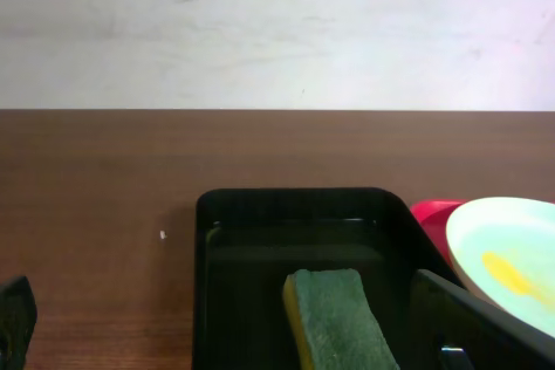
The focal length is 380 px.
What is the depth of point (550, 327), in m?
0.278
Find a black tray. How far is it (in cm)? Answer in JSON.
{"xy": [273, 231], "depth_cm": 36.5}
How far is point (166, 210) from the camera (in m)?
0.396
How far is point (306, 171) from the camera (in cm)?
47.0
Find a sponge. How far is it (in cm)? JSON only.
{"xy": [341, 341], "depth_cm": 23.6}
